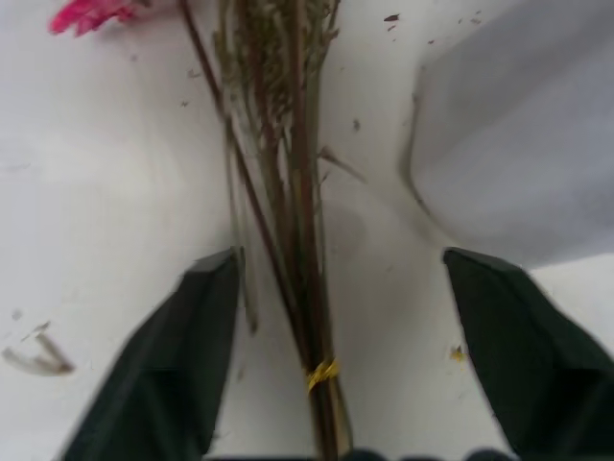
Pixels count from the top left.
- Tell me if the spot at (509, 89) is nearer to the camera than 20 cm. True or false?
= True.
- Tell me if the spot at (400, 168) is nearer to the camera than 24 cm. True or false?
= True.
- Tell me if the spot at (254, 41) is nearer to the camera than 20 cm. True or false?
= True.
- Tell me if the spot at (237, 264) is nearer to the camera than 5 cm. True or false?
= False.
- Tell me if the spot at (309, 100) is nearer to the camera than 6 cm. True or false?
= False.
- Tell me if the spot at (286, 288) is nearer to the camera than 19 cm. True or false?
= True.
